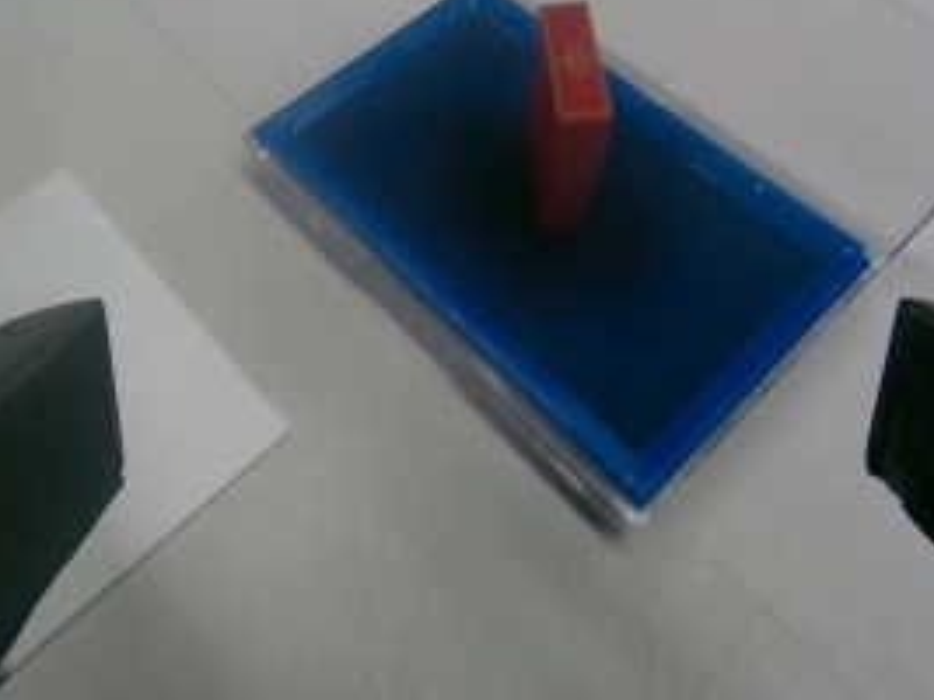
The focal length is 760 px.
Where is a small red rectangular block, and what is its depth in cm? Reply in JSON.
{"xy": [571, 117], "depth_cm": 14.4}
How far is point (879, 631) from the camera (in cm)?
15.2
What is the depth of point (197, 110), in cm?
22.6
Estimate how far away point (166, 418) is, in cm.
18.0
